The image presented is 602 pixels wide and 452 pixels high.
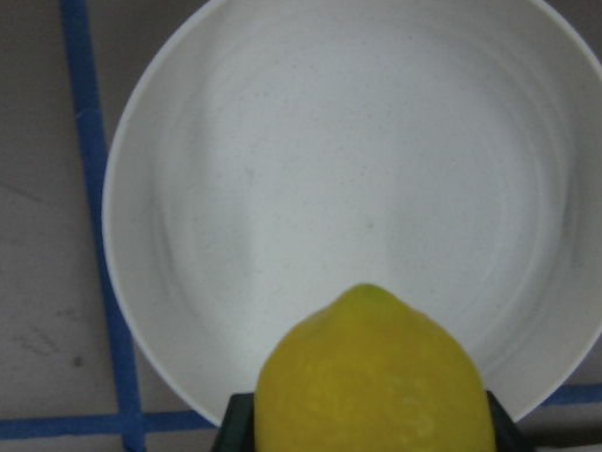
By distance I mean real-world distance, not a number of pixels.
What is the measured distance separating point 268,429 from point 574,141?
15.8 cm

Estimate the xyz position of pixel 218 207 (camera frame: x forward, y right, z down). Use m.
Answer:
(0.218, -0.033, -0.007)

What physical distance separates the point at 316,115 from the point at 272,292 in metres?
0.075

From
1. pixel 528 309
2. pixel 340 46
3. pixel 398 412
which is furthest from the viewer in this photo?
pixel 528 309

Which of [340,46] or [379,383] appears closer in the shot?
[379,383]

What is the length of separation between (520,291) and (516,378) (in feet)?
0.120

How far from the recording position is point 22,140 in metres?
0.212

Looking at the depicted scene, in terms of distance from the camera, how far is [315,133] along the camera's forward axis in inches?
8.38

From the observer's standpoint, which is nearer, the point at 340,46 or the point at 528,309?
the point at 340,46

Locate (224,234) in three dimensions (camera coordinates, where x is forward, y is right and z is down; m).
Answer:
(0.221, -0.031, 0.003)

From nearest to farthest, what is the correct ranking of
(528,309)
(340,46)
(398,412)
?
(398,412), (340,46), (528,309)

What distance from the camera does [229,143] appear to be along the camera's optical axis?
212mm

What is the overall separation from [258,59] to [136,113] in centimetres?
4.9

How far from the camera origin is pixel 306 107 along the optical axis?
21.0 centimetres

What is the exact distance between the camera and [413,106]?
0.694 ft

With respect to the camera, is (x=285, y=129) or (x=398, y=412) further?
(x=285, y=129)

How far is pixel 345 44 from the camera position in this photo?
0.204 m

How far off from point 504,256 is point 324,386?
127 mm

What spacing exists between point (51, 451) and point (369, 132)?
0.198 metres

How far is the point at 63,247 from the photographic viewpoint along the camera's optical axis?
0.734 ft

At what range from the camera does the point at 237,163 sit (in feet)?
0.703

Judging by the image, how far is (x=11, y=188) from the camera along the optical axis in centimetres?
21.7

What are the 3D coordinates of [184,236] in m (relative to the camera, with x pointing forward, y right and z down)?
(0.219, -0.046, 0.004)
